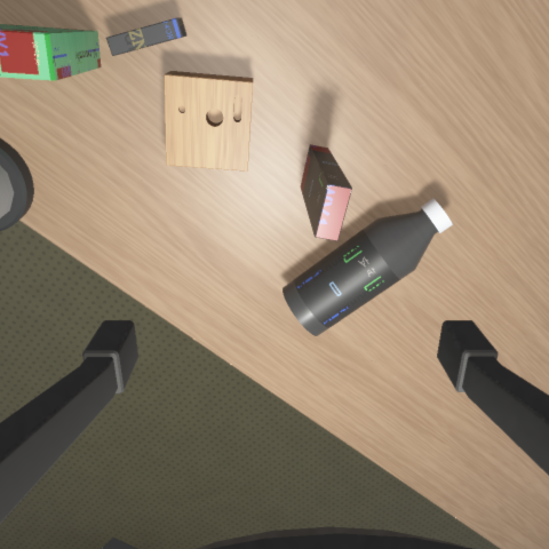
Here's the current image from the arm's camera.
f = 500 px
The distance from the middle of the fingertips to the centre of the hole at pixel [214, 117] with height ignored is 1.6 inches.
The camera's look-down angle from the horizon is 64°.
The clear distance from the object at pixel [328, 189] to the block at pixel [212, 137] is 2.0 inches.
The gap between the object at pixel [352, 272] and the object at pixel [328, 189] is 1.9 inches.
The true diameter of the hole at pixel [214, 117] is 0.6 inches.
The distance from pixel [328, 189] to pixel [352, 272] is 5.0 inches.
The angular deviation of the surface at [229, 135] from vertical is 90°.
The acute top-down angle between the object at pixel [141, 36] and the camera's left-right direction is 13°.
